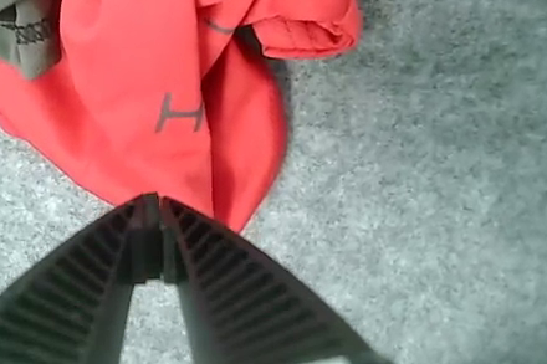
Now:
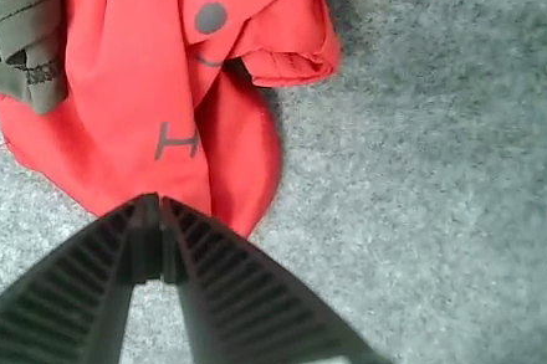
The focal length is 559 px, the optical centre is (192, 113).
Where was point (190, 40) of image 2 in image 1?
[202, 2]
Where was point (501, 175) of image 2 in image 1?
[518, 163]
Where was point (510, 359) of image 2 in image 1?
[513, 353]
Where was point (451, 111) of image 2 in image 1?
[471, 93]
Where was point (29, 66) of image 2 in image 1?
[19, 24]
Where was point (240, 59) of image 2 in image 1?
[251, 26]
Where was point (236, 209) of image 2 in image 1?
[238, 189]
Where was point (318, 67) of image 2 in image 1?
[337, 39]
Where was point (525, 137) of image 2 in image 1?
[546, 123]
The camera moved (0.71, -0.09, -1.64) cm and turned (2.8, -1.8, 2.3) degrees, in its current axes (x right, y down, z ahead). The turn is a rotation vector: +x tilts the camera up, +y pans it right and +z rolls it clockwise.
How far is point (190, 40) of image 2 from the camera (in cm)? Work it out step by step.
Match in image 1: (202, 2)
Lens distortion: small
Without the rotation = (202, 2) rotated by (-2.8, 1.8, -2.3) degrees = (216, 29)
Shift in x = 216 - 190 = 26 px
Pixels from centre = 216 - 192 = 24 px
Depth = (focal length · move right - pixels from centre · move ahead) / shift = (559 · 0.71 - 24 · (-1.64)) / 26 = (396.89 - (-39.36)) / 26 = 436.25 / 26 = 16.8 cm
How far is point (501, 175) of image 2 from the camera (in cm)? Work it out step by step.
Match in image 1: (518, 163)
Lens distortion: small
Without the rotation = (518, 163) rotated by (-2.8, 1.8, -2.3) degrees = (546, 178)
Shift in x = 546 - 501 = 45 px
Pixels from centre = 546 - 192 = 354 px
Depth = (focal length · move right - pixels from centre · move ahead) / shift = (559 · 0.71 - 354 · (-1.64)) / 45 = (396.89 - (-580.56)) / 45 = 977.45 / 45 = 21.7 cm
